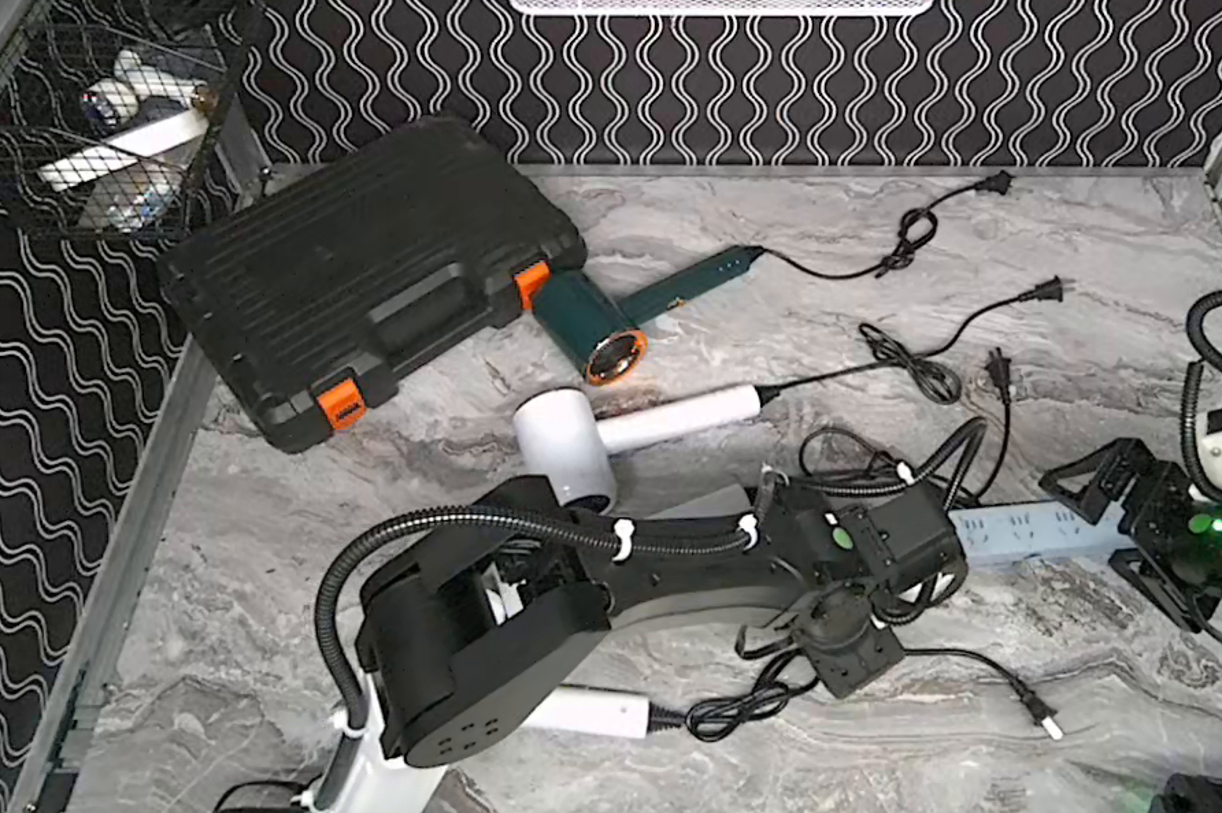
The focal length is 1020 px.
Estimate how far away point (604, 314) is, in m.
1.031
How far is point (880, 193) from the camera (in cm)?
121.6
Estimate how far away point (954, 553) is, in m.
0.711
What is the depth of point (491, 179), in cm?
114.1
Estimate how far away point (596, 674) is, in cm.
86.2
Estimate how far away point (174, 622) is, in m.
0.888
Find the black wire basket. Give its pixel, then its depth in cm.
(92, 97), 85.4 cm
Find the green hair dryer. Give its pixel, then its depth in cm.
(604, 333), 99.3 cm
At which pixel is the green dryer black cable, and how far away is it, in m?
(918, 226), 1.174 m
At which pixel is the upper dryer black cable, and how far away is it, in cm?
(926, 368), 103.7 cm
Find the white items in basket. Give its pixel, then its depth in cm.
(148, 125), 77.5 cm
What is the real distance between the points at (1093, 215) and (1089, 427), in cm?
29.7
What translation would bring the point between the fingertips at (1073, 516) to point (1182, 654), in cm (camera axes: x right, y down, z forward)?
12.2, 13.5, 7.6
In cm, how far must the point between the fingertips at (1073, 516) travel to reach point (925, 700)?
20.3
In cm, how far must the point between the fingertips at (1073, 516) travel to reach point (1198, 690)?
21.4
